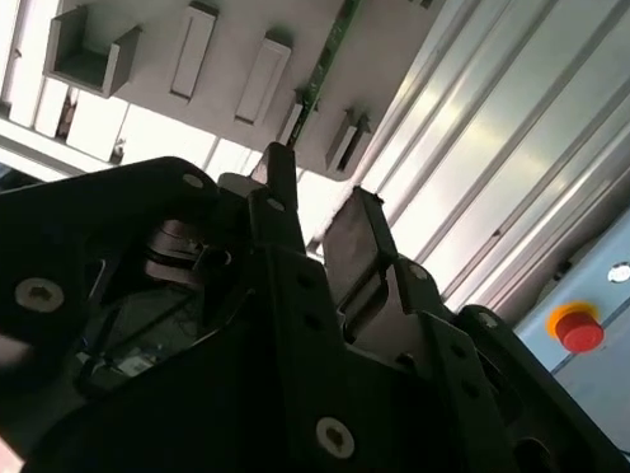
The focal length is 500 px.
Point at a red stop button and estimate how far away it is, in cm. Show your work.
Position in the image: (578, 331)
Endpoints: (567, 314), (591, 350)
Apparent size = √((591 - 567)² + (350 - 314)²) = 43 px
True size ≈ 3.1 cm
Depth = focal length · true size / apparent size = 500 · 3.1 / 43 = 36.0 cm
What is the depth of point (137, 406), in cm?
6.3
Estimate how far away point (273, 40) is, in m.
0.30
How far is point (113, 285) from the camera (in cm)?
9.6
